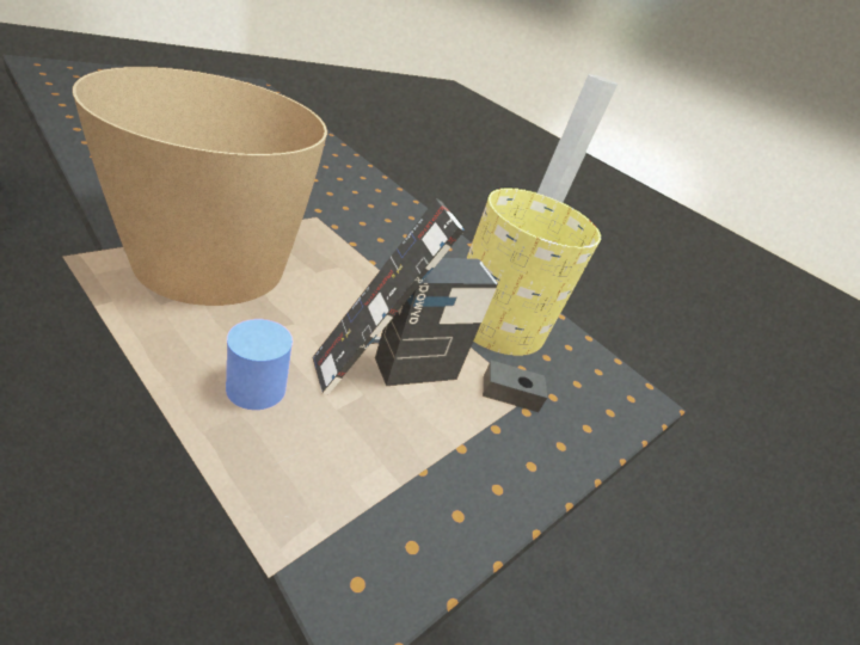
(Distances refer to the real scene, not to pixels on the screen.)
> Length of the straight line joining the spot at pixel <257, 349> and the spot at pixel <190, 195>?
14.7 cm
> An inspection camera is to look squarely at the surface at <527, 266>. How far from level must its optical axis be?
0°
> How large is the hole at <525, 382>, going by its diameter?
1.8 cm
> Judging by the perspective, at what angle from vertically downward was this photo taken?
54°
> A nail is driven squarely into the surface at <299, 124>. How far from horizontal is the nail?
6°
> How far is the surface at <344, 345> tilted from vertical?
25°
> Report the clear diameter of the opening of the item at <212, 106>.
21.7 cm
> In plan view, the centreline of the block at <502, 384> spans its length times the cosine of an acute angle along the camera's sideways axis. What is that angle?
7°
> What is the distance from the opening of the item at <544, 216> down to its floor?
15.2 cm
